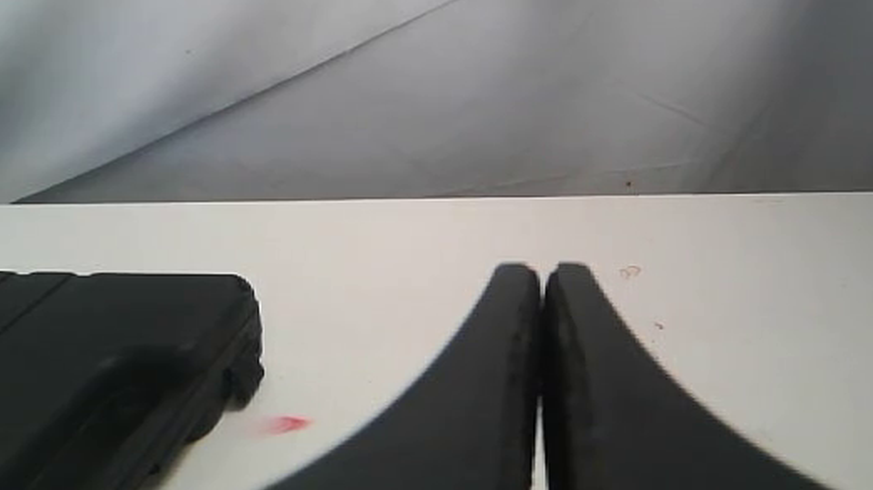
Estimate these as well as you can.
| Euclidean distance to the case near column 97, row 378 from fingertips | 37 centimeters. |
